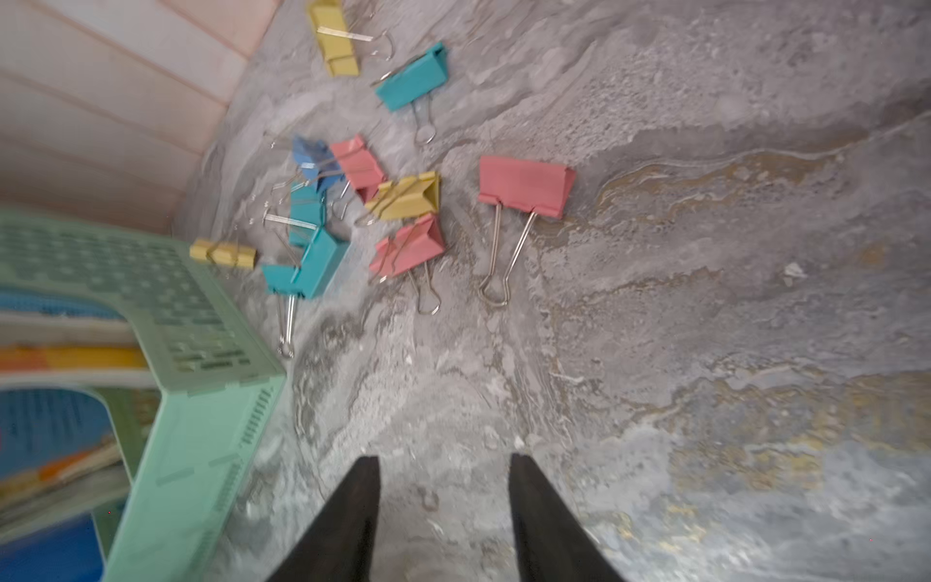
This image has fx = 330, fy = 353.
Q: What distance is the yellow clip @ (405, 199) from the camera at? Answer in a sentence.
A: The camera sees the yellow clip @ (405, 199) at a depth of 22.3cm.
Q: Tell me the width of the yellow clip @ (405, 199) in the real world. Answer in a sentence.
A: Measured across, the yellow clip @ (405, 199) comes to 2.7cm.
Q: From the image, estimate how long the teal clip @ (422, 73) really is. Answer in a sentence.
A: The real-world length of the teal clip @ (422, 73) comes to approximately 5.3cm.
